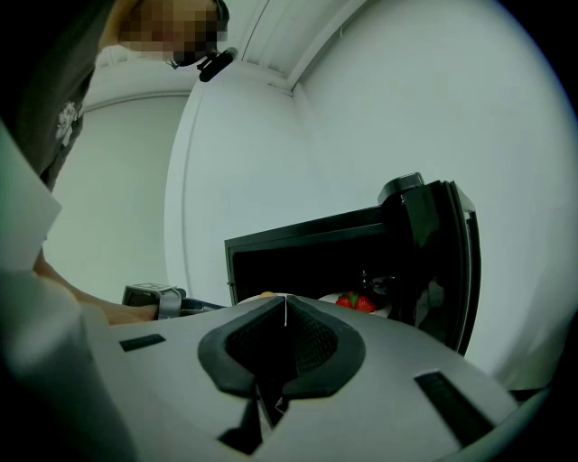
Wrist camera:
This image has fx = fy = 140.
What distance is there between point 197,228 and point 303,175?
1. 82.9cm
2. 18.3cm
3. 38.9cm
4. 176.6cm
1
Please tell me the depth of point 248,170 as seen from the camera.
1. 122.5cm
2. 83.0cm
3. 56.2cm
2
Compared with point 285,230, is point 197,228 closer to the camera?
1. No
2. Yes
1
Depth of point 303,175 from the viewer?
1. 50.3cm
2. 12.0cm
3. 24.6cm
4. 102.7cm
4
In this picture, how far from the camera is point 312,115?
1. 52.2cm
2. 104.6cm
2
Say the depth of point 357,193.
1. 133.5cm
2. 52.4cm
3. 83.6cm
3
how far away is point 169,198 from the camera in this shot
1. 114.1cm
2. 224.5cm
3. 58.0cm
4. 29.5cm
3
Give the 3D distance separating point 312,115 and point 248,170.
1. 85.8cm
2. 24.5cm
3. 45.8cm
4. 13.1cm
1
